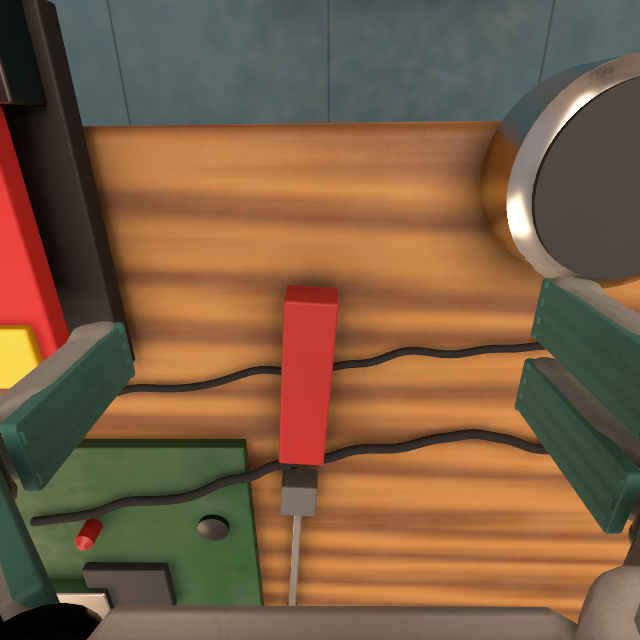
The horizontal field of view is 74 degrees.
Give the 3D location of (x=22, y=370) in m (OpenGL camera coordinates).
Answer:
(-0.174, -0.029, -0.249)

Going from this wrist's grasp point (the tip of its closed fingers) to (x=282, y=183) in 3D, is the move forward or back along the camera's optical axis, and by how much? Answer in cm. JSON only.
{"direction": "forward", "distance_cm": 14.1}

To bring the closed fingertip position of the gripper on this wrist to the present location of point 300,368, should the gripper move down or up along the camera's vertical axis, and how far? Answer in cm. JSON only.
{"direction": "down", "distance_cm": 2.5}

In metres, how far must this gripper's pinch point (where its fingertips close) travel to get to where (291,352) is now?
0.15

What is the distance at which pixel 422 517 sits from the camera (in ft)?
1.30

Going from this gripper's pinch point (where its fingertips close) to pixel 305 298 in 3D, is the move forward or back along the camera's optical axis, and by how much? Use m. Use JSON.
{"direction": "forward", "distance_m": 0.141}

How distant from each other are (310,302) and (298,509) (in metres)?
0.20

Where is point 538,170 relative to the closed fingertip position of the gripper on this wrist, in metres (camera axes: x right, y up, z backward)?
(0.108, 0.084, -0.085)

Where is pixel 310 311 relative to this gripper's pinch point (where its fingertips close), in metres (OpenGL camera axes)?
(-0.008, 0.014, -0.139)

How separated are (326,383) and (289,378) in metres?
0.03

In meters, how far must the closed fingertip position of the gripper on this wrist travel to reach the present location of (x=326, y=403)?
0.18

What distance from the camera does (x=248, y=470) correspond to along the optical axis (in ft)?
1.20

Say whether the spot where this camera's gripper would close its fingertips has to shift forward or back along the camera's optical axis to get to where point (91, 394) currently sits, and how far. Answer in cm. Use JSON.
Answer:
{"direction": "back", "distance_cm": 2.1}

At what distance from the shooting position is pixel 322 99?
3.068 feet

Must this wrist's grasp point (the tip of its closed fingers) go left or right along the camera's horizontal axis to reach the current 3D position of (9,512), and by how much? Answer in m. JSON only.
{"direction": "left", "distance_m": 0.050}

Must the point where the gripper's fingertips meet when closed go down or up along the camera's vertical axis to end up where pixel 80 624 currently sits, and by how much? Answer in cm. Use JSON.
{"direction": "down", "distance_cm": 2.7}

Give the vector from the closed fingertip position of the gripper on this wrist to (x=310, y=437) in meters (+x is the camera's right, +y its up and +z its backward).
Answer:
(-0.009, -0.079, -0.187)

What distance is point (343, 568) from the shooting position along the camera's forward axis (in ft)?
1.41

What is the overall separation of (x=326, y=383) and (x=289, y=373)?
0.03m

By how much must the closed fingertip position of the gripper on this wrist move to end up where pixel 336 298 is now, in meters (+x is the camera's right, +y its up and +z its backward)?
(0.008, 0.022, -0.144)
